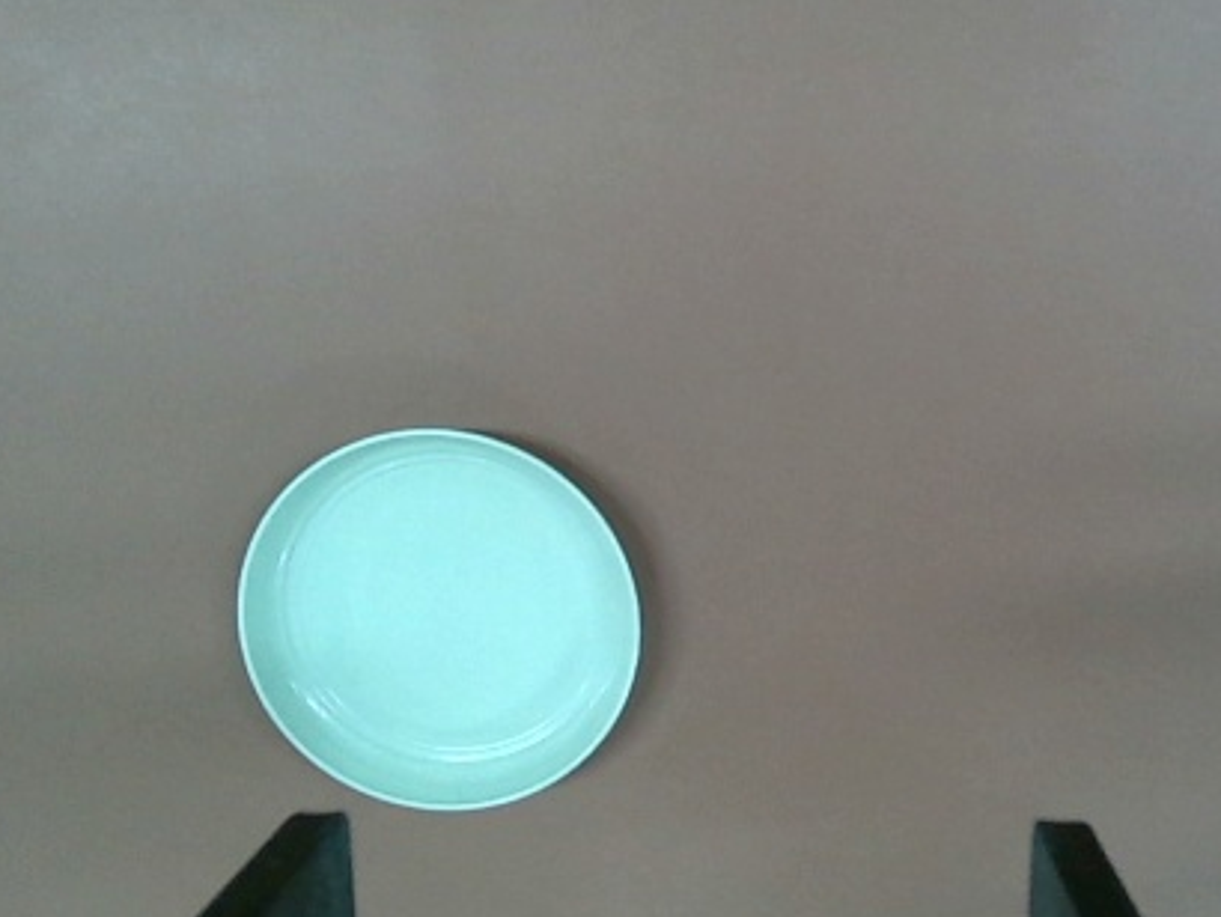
The physical width of the green plate comes out to 20 centimeters.
